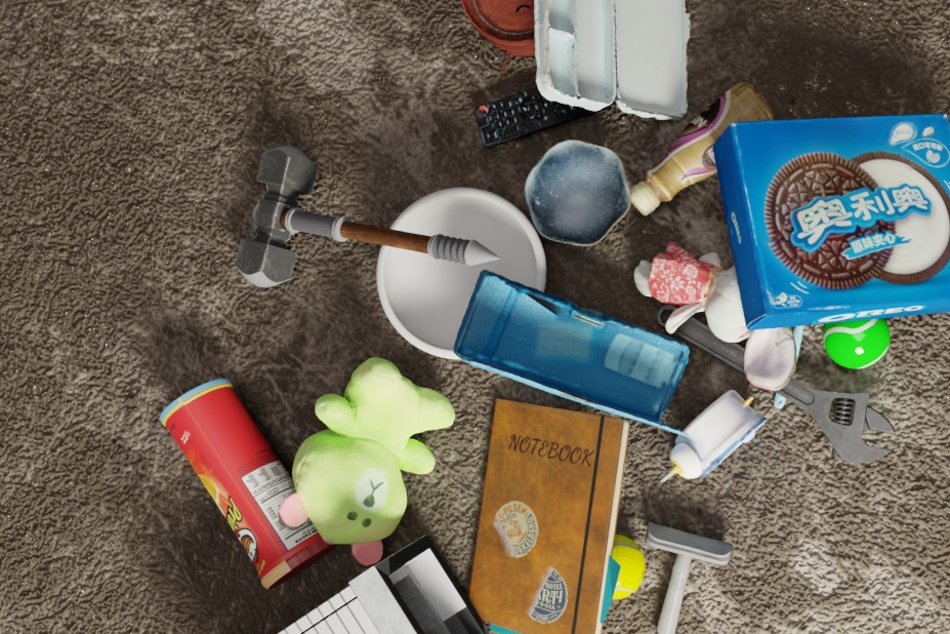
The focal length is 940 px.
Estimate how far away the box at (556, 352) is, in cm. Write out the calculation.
Edges: (464, 313), (676, 389)
True size parallel to the image plane ~ 21.8 cm
Size in pixels = sqrt((676 - 464)**2 + (389 - 313)**2) = 225 px
Distance = focal length * true size / size in pixels = 940 * 21.8 / 225 = 91.1 cm
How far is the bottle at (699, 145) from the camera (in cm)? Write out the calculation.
Edges: (638, 210), (759, 93)
True size parallel to the image plane ~ 17.5 cm
Size in pixels = sqrt((759 - 638)**2 + (210 - 93)**2) = 168 px
Distance = focal length * true size / size in pixels = 940 * 17.5 / 168 = 97.9 cm
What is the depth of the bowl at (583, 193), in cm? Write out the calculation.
Edges: (577, 140), (577, 246)
True size parallel to the image plane ~ 11.1 cm
Size in pixels = 246 - 140 = 106 px
Distance = focal length * true size / size in pixels = 940 * 11.1 / 106 = 98.4 cm
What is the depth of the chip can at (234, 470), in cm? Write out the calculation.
Edges: (189, 390), (300, 568)
True size parallel to the image plane ~ 22.2 cm
Size in pixels = sqrt((300 - 189)**2 + (568 - 390)**2) = 210 px
Distance = focal length * true size / size in pixels = 940 * 22.2 / 210 = 99.4 cm
